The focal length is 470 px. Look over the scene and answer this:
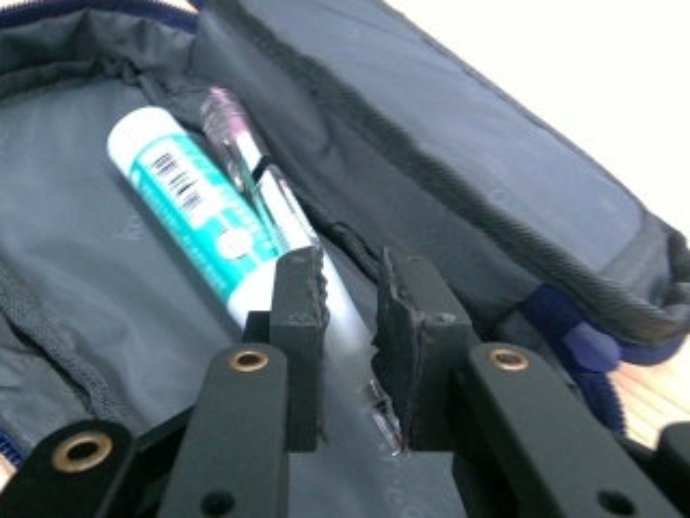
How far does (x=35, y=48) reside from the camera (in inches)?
6.12

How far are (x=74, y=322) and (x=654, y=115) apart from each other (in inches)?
10.26

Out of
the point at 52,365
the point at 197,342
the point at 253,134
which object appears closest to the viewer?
the point at 52,365

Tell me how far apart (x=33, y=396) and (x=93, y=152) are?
0.307 ft

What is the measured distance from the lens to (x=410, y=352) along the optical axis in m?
0.075

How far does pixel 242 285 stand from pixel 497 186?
76mm

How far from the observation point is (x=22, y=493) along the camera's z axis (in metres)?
0.047

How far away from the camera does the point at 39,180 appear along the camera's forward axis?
14.8 centimetres

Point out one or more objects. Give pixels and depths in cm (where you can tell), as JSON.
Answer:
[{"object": "clear pen", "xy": [272, 203]}, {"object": "open grey fabric zip pouch", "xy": [72, 324], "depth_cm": 12.6}]

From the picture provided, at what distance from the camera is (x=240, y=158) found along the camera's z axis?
0.506 feet

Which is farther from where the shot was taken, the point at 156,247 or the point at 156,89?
the point at 156,89

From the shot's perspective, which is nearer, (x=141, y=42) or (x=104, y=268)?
(x=104, y=268)

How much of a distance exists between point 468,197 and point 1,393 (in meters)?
0.121

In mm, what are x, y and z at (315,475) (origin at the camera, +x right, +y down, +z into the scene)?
(-8, 59, 126)

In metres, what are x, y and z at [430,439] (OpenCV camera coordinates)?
(0.014, 0.029, 0.077)

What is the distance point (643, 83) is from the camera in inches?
9.56

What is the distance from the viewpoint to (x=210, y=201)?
0.136m

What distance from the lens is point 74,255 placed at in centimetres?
13.9
